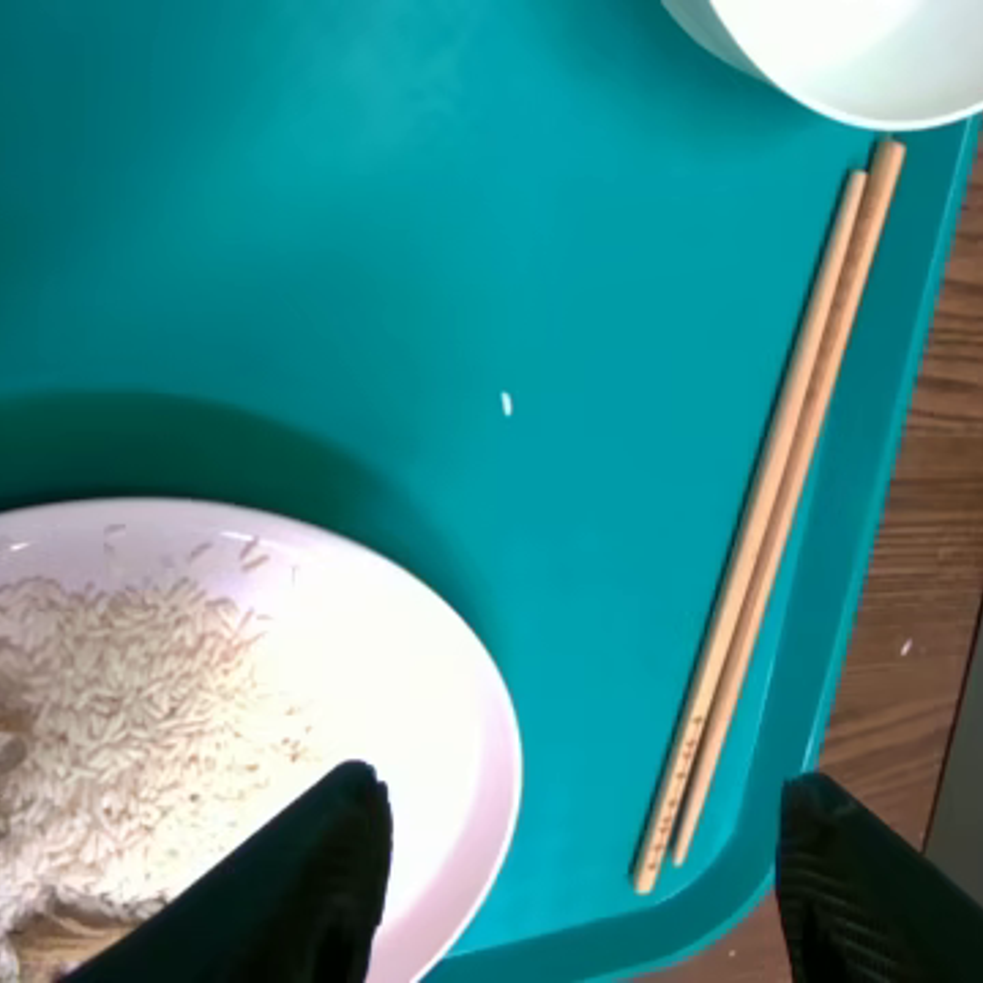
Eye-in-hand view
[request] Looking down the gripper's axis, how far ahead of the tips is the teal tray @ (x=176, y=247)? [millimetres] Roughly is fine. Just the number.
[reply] 114
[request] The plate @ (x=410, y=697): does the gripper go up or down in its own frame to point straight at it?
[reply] down
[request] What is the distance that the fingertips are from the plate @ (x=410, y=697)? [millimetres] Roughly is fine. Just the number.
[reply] 150
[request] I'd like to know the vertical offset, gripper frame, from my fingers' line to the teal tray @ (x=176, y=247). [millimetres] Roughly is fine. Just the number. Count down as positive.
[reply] -38
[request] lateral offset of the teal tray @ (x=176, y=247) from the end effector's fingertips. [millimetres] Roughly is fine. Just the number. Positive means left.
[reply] 84
